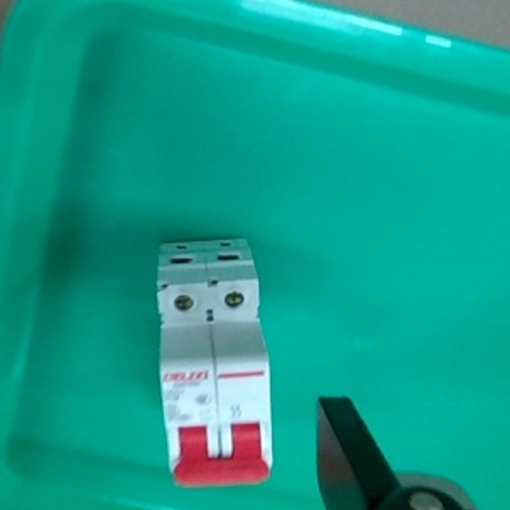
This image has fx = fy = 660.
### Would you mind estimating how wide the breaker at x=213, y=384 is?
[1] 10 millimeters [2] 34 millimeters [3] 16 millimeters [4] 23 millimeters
[2]

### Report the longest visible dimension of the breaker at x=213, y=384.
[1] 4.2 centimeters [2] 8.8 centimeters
[2]

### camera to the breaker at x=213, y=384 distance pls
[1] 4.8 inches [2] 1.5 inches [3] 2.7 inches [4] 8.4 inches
[4]

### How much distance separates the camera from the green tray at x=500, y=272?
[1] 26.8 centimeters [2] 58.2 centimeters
[1]

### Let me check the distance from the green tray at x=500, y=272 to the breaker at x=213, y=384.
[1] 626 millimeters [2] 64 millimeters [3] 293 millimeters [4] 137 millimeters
[4]

